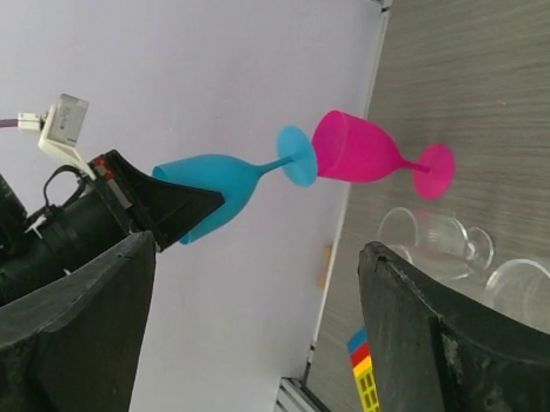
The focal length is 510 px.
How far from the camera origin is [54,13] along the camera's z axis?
28.07 inches

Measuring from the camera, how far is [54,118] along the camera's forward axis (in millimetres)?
411

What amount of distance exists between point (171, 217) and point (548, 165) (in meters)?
0.383

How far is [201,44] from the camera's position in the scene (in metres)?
0.805

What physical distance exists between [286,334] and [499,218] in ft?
1.594

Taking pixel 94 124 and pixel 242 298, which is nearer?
pixel 94 124

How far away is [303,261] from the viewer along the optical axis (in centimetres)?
93.1

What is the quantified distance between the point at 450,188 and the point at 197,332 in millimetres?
477

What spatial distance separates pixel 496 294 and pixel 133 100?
23.78 inches

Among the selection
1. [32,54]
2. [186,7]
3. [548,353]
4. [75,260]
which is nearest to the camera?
[548,353]

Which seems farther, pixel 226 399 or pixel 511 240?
pixel 226 399

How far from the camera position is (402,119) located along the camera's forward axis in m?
0.756

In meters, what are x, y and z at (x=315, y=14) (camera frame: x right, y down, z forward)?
(0.070, -0.334, 0.879)

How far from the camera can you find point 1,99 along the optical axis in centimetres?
70.0

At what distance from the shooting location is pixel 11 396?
0.066m

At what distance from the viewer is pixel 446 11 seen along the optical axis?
0.706 meters

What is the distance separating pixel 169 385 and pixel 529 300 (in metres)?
0.675

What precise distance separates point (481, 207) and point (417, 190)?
0.382ft

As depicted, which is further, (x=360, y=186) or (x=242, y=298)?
(x=242, y=298)

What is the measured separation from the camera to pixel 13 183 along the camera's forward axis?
722 mm

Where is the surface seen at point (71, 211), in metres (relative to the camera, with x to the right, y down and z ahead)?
(-0.175, 0.004, 0.433)

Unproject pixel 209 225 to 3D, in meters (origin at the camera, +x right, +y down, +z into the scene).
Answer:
(-0.066, 0.019, 0.506)

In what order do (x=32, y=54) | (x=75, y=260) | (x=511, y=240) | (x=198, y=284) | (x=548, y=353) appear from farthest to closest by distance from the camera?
(x=198, y=284) > (x=32, y=54) > (x=511, y=240) > (x=75, y=260) > (x=548, y=353)
